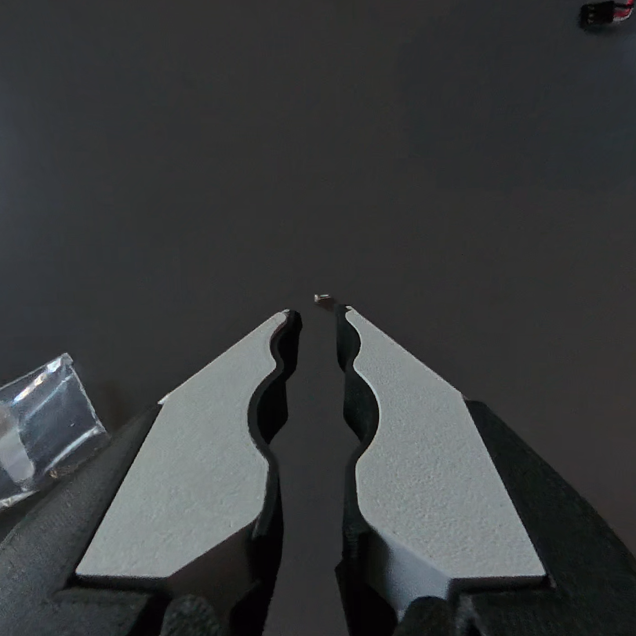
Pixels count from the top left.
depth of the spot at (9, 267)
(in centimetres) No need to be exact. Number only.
19
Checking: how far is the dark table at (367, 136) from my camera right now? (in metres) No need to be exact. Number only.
0.20
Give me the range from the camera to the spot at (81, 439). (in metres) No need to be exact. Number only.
0.17
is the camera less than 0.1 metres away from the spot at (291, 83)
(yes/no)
no
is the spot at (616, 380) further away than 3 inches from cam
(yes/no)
yes
